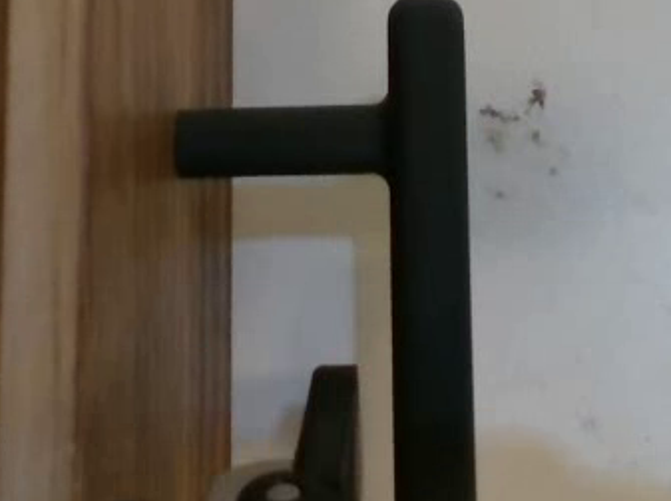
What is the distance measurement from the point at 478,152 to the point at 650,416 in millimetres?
74

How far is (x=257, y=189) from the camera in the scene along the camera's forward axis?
29.7 centimetres

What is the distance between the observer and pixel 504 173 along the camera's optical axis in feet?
0.949

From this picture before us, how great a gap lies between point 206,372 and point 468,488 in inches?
2.68

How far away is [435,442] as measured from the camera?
21.6 cm

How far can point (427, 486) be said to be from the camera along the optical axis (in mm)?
215

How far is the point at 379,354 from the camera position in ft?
0.949

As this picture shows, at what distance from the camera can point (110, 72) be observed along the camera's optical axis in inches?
7.60

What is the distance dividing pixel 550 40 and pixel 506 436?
96 mm

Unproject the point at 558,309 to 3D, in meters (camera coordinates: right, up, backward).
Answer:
(0.053, -0.014, -0.284)

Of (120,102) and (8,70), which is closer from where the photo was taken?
(8,70)

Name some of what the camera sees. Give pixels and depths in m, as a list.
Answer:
- black T-bar handle [431, 271]: 0.219 m

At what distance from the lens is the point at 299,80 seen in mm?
299

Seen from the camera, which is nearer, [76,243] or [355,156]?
[76,243]

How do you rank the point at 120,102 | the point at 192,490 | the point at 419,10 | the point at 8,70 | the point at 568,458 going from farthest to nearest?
1. the point at 568,458
2. the point at 192,490
3. the point at 419,10
4. the point at 120,102
5. the point at 8,70

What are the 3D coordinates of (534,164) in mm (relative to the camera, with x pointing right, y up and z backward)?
(48, 21, -288)

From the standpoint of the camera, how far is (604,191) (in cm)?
28.5

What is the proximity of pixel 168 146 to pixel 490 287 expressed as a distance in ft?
0.313
